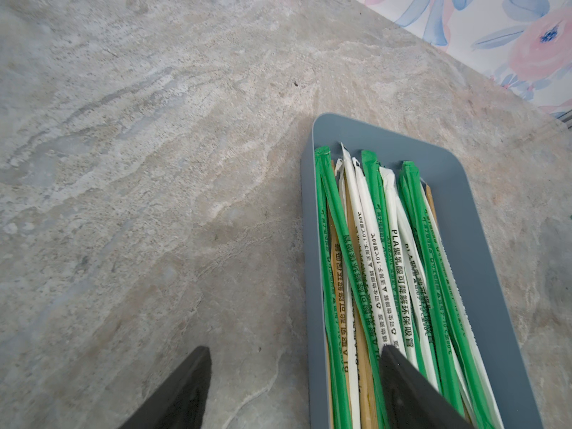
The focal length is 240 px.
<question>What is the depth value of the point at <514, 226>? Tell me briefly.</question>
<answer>The depth of the point at <514, 226> is 32.9cm.</answer>
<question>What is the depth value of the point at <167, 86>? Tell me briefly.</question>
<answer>The depth of the point at <167, 86> is 21.4cm.</answer>
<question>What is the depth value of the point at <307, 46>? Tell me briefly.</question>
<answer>The depth of the point at <307, 46> is 30.2cm.</answer>
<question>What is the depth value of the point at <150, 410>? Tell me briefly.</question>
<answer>The depth of the point at <150, 410> is 6.4cm.</answer>
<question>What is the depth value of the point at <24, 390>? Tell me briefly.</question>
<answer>The depth of the point at <24, 390> is 12.5cm.</answer>
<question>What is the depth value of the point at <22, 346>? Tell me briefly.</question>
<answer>The depth of the point at <22, 346> is 13.0cm.</answer>
